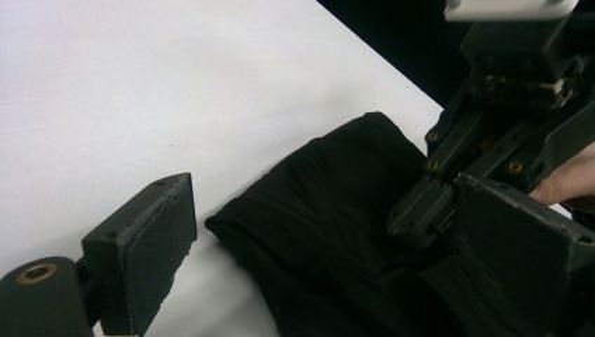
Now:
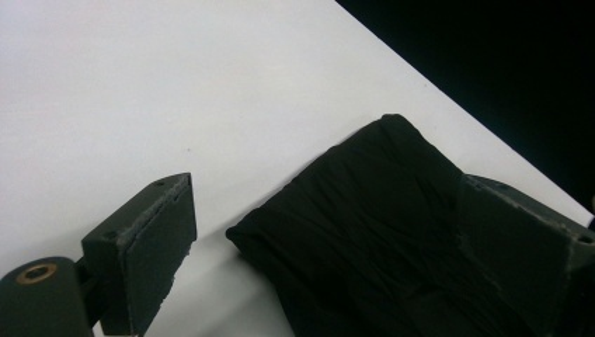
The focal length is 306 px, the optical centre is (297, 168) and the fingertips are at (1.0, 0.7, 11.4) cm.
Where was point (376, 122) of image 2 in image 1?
[357, 119]
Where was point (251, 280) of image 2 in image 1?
[232, 269]
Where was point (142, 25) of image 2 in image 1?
[132, 27]
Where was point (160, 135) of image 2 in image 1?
[144, 131]
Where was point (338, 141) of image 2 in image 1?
[319, 135]
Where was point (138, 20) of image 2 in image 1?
[128, 21]
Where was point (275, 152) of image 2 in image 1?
[256, 145]
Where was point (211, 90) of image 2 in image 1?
[195, 88]
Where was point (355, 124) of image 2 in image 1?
[337, 121]
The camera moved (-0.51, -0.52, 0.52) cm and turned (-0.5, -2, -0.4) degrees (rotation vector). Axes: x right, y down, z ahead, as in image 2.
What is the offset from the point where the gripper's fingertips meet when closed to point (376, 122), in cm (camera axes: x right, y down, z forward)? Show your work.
Same point in image 1: (357, 119)
Lens distortion: small
Corrected for the turn = (357, 119) rotated by (0.5, 2, 0.4) degrees = (369, 116)
Parallax in x = 369 - 376 = -7 px, too small to triangulate
Depth ≈ 26.3 cm
Right of the camera = (x - centre x) · depth / focal length = (376 - 297) · 26.3 / 306 = 6.8 cm
Down from the camera = (y - centre y) · depth / focal length = (122 - 168) · 26.3 / 306 = -4.0 cm
From the fingertips = (right, down, depth) - fingertips = (6.8, -4.0, 26.3) - (1.0, 0.7, 11.4) = (5.8, -4.7, 14.9) cm
Is that point where the fingertips would close? no
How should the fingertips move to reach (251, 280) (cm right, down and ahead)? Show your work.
Same point in image 1: (232, 269)
Lens distortion: small
Corrected for the turn = (232, 269) rotated by (0.5, 2, 0.4) degrees = (243, 265)
Parallax in y = 265 - 280 = -15 px
Pixels from centre = 265 - 168 = 97 px
Depth = (focal length · move down - pixels from centre · move ahead) / parallax = (306 · (-0.52) - 97 · 0.52) / (-15) = (-159.12 - 50.44) / (-15) = -209.56 / (-15) = 14.0 cm
Right of the camera = (x - centre x) · depth / focal length = (251 - 297) · 14.0 / 306 = -2.1 cm
Down from the camera = (y - centre y) · depth / focal length = (280 - 168) · 14.0 / 306 = 5.1 cm
From the fingertips = (right, down, depth) - fingertips = (-2.1, 5.1, 14.0) - (1.0, 0.7, 11.4) = (-3.1, 4.4, 2.6) cm
Is that point where the fingertips would close? no
